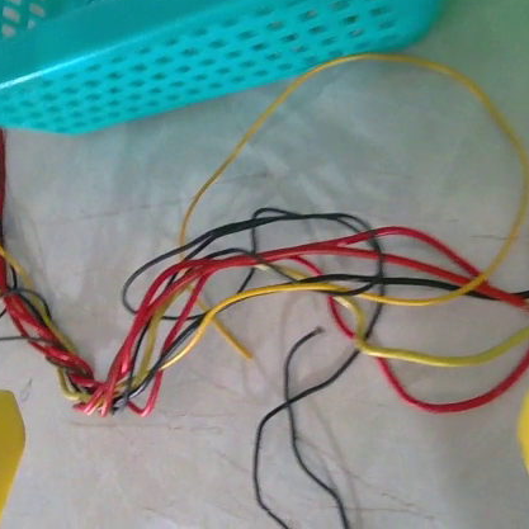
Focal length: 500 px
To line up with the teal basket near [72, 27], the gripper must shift left.
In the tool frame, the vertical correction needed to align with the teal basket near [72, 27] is 6.2 centimetres up.
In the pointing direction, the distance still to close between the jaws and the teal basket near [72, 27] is 7.3 centimetres.
